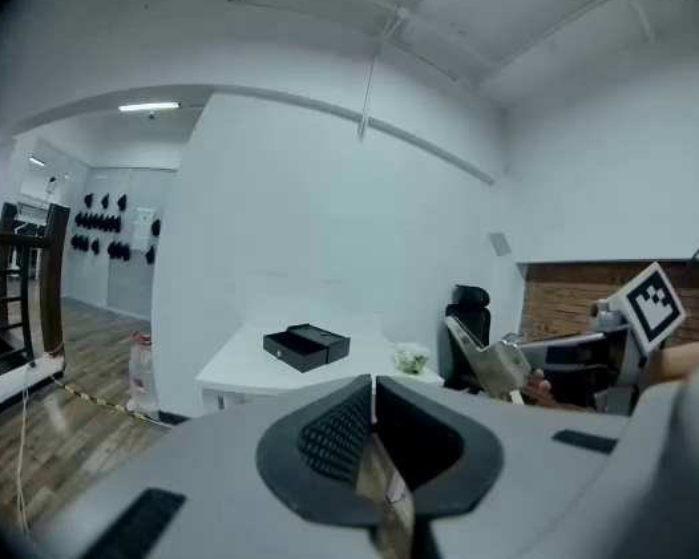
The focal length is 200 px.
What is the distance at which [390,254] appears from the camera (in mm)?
1242

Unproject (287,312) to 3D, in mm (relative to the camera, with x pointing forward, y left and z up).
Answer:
(1108, 347, -186)

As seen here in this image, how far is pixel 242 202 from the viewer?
1.024 meters

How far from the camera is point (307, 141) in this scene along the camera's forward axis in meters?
1.087

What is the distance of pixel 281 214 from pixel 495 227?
168.2cm

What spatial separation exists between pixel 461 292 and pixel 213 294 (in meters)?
1.556

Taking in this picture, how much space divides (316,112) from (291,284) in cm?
112.2

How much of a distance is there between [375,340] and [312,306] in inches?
15.96

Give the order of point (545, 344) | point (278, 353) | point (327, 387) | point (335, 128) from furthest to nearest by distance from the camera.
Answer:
point (335, 128) → point (278, 353) → point (545, 344) → point (327, 387)

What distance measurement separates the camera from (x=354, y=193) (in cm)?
117.3

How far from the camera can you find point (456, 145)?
4.249 feet

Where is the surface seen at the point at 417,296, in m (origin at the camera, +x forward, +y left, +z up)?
(1.303, -0.462, -0.119)

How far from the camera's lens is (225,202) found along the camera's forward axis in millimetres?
1001

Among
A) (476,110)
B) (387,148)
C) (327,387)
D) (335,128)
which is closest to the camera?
(327,387)

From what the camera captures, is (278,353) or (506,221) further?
(506,221)

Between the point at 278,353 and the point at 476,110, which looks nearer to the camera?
the point at 278,353

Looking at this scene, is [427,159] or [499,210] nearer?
[427,159]

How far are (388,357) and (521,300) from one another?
1.433m

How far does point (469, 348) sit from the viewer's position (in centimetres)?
21.4

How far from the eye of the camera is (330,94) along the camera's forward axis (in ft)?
3.440

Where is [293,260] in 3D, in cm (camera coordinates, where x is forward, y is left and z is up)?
(110.5, 31.5, 10.3)

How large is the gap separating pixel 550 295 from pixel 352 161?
1810 millimetres

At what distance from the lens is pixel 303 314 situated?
3.704 ft
